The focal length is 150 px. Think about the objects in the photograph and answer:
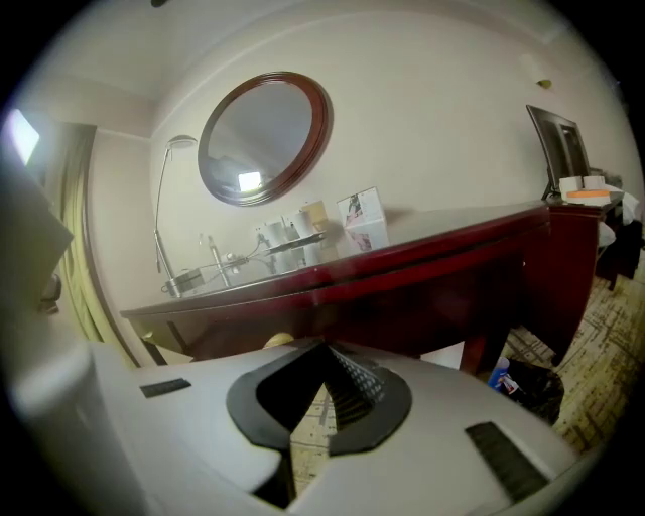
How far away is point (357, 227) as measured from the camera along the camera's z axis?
0.553 meters

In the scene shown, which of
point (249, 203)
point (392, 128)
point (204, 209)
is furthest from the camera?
point (204, 209)

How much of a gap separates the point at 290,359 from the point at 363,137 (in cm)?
76.4

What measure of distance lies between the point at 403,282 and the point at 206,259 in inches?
43.44

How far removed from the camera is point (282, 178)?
0.627 m

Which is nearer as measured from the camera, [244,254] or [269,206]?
[269,206]

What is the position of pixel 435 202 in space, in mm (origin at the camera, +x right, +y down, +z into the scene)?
(477, -257, 526)

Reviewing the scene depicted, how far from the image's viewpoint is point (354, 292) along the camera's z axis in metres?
0.110

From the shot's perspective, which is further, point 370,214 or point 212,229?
point 212,229

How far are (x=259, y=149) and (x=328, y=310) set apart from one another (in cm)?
84.3

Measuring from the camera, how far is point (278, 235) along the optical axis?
0.611 meters

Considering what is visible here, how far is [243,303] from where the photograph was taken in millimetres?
122

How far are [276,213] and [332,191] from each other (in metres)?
0.276

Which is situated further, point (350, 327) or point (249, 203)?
point (249, 203)

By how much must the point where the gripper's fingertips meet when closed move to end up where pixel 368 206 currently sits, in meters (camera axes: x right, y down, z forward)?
(0.166, -0.251, 0.388)

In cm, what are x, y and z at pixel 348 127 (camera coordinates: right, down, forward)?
(11.3, -59.0, 52.5)

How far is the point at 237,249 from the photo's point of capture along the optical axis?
0.778 metres

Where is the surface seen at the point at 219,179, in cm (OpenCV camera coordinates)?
(-57.8, -46.9, 69.5)

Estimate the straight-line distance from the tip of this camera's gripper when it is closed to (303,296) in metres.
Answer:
0.029

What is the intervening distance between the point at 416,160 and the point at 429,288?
0.675m

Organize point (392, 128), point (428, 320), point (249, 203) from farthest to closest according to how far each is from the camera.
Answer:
point (249, 203)
point (392, 128)
point (428, 320)

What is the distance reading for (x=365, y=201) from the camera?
0.496m

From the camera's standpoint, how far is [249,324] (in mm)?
127

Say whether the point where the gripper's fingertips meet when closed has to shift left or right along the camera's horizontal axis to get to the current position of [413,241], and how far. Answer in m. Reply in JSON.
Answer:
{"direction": "right", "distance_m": 0.066}

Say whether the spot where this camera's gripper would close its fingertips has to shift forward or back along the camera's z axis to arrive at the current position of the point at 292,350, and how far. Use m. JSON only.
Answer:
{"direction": "back", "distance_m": 0.019}

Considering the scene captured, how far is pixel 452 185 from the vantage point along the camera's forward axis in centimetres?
49.0
